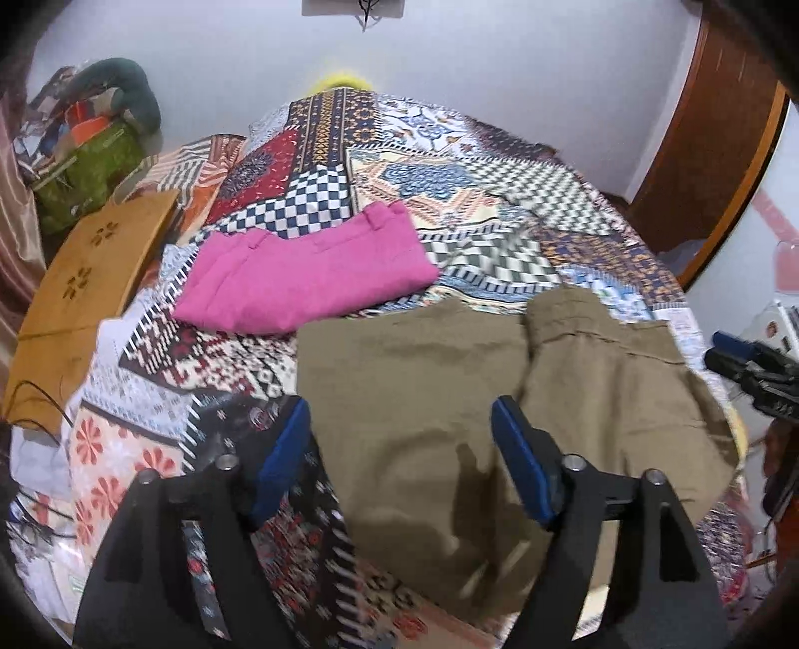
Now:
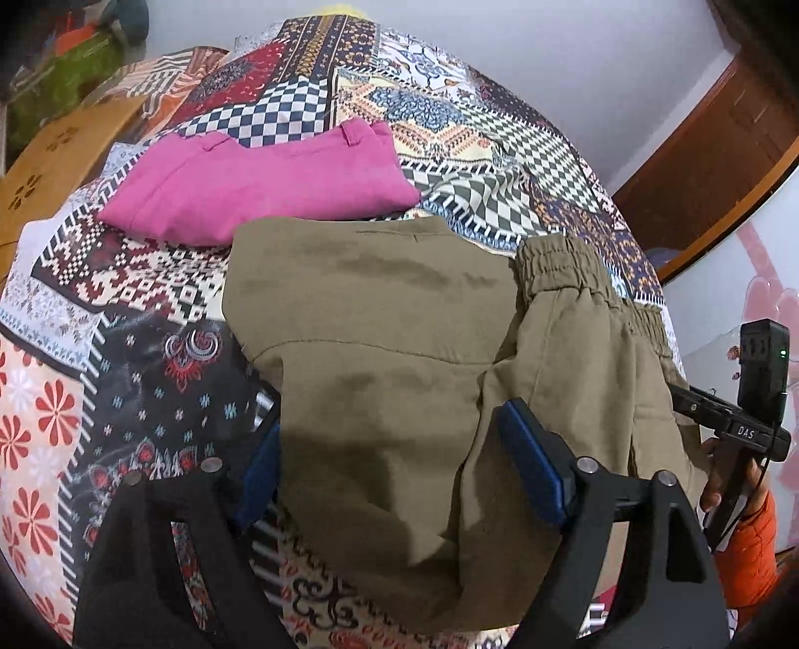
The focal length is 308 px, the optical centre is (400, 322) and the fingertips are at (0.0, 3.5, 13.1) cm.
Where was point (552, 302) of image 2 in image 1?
[553, 351]
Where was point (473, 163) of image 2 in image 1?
[483, 224]
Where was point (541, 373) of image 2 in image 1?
[545, 415]
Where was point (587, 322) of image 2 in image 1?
[583, 363]
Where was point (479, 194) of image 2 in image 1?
[489, 257]
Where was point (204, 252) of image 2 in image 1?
[269, 338]
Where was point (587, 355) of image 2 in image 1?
[585, 392]
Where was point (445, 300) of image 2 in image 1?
[466, 367]
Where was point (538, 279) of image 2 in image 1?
[542, 331]
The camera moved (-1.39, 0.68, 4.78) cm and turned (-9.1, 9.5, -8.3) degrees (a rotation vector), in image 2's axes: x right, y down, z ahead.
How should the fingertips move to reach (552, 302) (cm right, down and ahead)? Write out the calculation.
Match in image 1: (553, 351)
Lens distortion: small
Without the rotation = (553, 351) rotated by (9.1, -9.5, 8.3) degrees = (491, 318)
Disparity in x = 491 - 552 = -61 px
Pixels from centre = 491 - 400 = 91 px
Depth = (focal length * move right - pixels from centre * move ahead) / disparity = (308 * (-1.39) - 91 * 4.78) / (-61) = (-428.12 - 434.98) / (-61) = -863.1 / (-61) = 14.1 cm
Right of the camera: about 7.6 cm
Down from the camera: about -1.0 cm
Offset = (right, down, depth) - fingertips = (7.6, -1.0, 14.1) - (0.0, 3.5, 13.1) = (7.6, -4.5, 1.0) cm
Is that point where the fingertips would close? no
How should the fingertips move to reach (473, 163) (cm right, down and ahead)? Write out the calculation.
Match in image 1: (483, 224)
Lens distortion: too large to triangulate
Depth by eye: about 27.2 cm
Right of the camera: about 7.3 cm
Down from the camera: about -15.8 cm
Offset = (right, down, depth) - fingertips = (7.3, -15.8, 27.2) - (0.0, 3.5, 13.1) = (7.3, -19.3, 14.1) cm
Is that point where the fingertips would close? no
